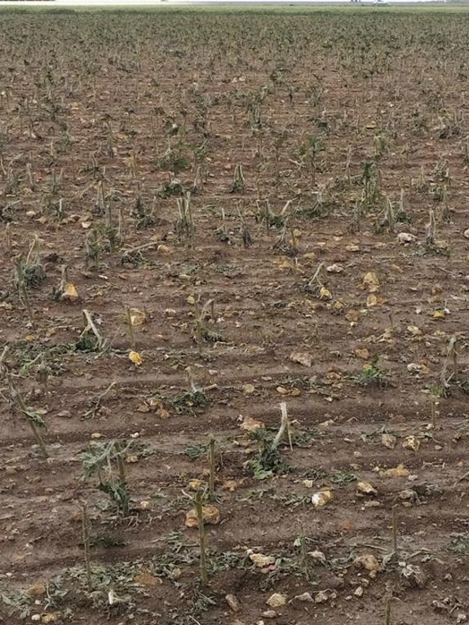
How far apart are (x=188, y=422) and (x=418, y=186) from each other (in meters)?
5.21

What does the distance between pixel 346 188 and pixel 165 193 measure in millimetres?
1988

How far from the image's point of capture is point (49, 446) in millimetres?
4224

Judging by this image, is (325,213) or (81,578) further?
(325,213)

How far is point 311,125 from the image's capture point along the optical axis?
11.7m

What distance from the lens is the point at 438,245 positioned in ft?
23.1

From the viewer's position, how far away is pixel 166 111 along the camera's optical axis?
12508 millimetres

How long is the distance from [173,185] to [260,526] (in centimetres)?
529

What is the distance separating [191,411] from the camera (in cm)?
455

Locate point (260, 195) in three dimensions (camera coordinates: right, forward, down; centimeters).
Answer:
(28, 829, -124)

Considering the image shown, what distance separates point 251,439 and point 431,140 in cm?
777

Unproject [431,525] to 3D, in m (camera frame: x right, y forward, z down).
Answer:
(0.93, 3.68, 1.00)

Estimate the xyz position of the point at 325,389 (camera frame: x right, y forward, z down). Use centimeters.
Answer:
(56, 478, 47)

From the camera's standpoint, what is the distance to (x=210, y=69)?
58.0ft

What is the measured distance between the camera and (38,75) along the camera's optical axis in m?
15.7

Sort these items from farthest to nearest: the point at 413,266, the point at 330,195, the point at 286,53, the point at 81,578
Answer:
the point at 286,53
the point at 330,195
the point at 413,266
the point at 81,578

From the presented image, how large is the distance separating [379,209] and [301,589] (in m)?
5.29

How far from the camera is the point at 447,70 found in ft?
59.1

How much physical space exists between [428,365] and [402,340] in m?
0.35

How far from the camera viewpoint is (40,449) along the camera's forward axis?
13.6 feet

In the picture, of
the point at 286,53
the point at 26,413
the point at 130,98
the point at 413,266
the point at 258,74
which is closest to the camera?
the point at 26,413

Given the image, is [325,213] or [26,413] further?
[325,213]
